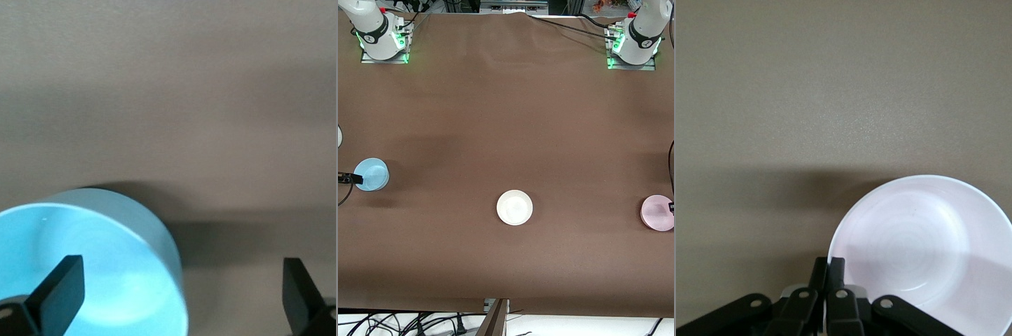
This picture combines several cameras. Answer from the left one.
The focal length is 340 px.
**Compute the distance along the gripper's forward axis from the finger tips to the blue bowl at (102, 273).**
0.043m.

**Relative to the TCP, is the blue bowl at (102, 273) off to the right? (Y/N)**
N.

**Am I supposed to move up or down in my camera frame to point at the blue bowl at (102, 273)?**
Down.

